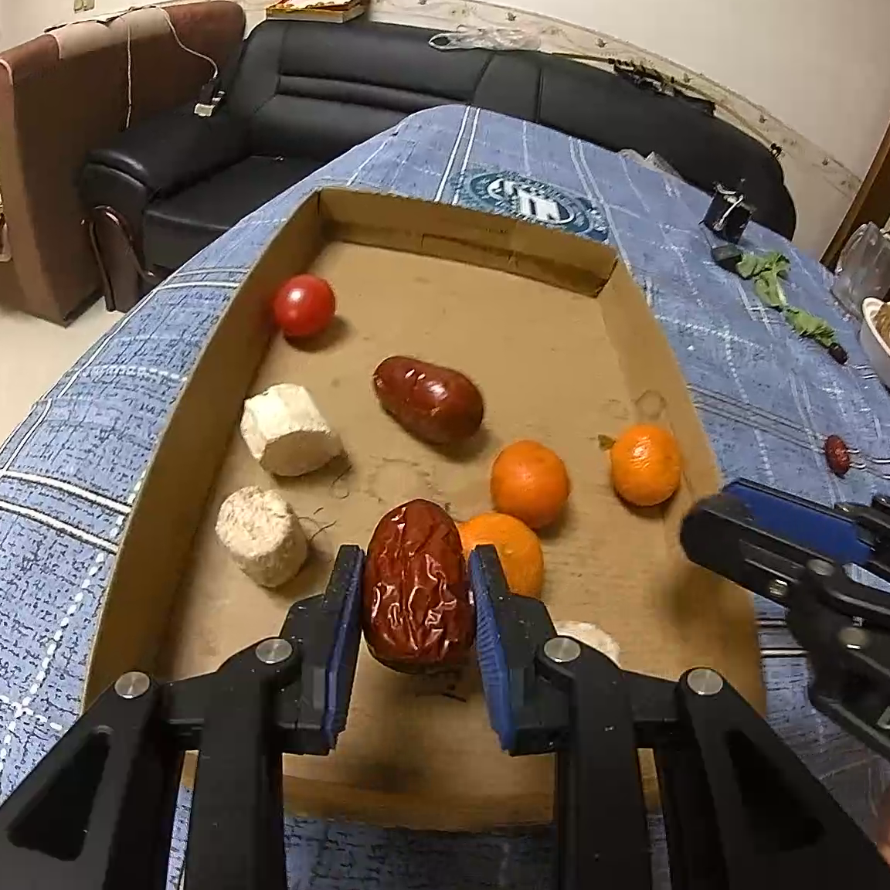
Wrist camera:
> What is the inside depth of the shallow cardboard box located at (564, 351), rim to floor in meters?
0.028
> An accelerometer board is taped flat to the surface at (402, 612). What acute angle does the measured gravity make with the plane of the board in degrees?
66
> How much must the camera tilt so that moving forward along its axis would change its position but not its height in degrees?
51
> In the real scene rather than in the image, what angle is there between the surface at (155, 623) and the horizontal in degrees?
76
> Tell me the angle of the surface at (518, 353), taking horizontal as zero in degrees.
1
